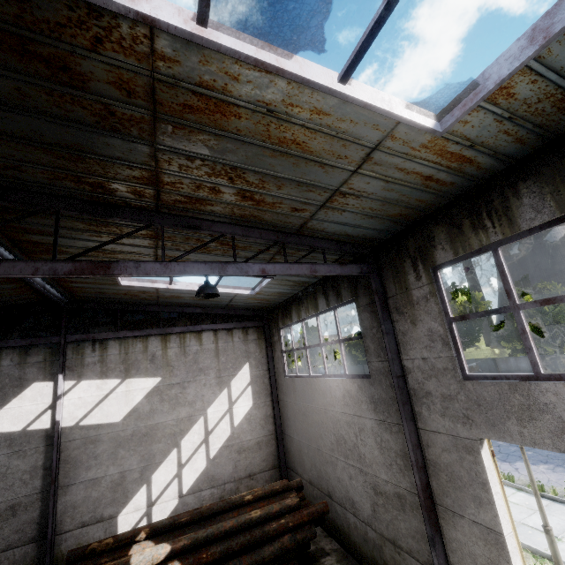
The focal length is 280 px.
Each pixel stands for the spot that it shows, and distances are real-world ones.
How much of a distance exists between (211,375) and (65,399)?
506 centimetres

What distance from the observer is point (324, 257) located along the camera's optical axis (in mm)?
6230

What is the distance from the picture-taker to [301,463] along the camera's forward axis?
35.0ft

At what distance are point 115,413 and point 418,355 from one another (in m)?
10.6

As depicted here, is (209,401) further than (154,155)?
Yes

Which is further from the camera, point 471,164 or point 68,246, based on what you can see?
point 68,246

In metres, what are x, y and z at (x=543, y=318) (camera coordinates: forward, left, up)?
(17.86, -16.49, -2.26)

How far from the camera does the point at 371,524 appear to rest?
7.16 meters

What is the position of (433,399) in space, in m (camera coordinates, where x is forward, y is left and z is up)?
(5.45, -2.92, -2.26)

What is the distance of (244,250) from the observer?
6816 millimetres

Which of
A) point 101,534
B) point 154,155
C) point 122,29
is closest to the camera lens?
point 122,29

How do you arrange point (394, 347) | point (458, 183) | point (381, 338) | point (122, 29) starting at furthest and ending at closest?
1. point (381, 338)
2. point (394, 347)
3. point (458, 183)
4. point (122, 29)

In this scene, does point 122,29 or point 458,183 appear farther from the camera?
point 458,183

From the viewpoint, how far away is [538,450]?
519 inches

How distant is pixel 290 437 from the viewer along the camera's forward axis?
11.6 meters

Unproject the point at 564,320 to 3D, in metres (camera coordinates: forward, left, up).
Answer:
(17.80, -17.77, -2.42)

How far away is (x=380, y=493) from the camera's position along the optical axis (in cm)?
685

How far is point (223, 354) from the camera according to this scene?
1247 centimetres

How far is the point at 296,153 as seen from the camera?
3.83m

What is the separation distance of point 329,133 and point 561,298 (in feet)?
12.3

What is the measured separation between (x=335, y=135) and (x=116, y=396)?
1155cm

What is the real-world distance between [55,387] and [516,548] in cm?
1289

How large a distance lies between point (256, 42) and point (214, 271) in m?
3.38
